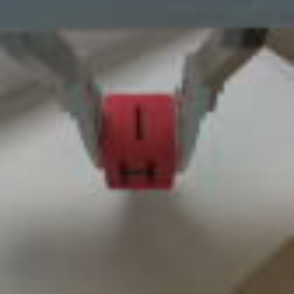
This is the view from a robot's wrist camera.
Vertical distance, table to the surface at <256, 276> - 6.4 centimetres.
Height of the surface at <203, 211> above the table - 0.0 centimetres.
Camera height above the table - 20.5 centimetres.
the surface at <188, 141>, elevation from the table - 6.4 centimetres.
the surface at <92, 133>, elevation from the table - 7.2 centimetres.
